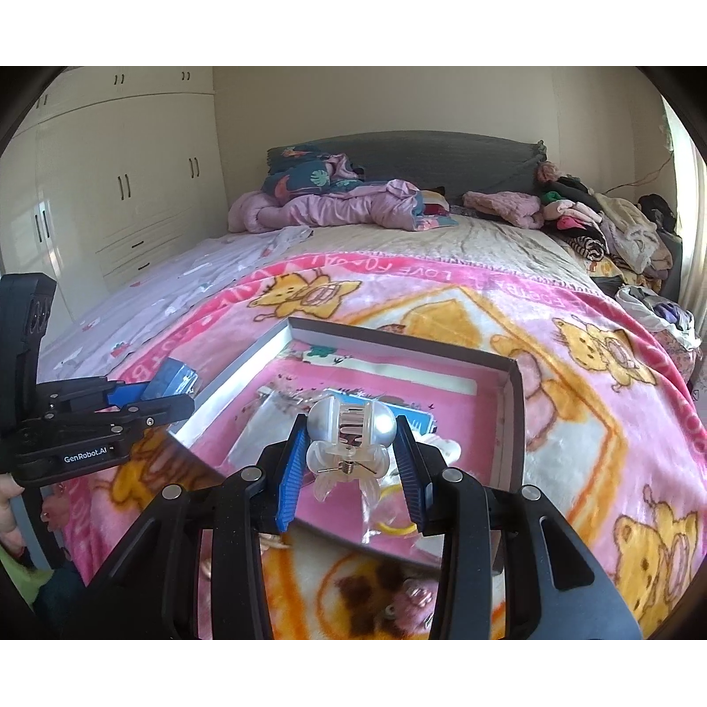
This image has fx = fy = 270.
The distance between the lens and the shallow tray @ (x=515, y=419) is twenty-one centimetres.
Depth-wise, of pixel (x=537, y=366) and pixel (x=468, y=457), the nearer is pixel (x=468, y=457).
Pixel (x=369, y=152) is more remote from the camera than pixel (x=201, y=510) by one hundred fifty centimetres.
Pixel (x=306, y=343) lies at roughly thirty-eight centimetres from the camera.
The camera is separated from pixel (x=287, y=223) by one hundred twenty-five centimetres.
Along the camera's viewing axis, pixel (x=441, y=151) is one hundred thirty-eight centimetres out.
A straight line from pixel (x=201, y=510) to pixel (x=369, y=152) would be two hundred fifteen centimetres long.
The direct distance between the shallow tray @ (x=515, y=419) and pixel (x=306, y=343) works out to twenty-eight centimetres.
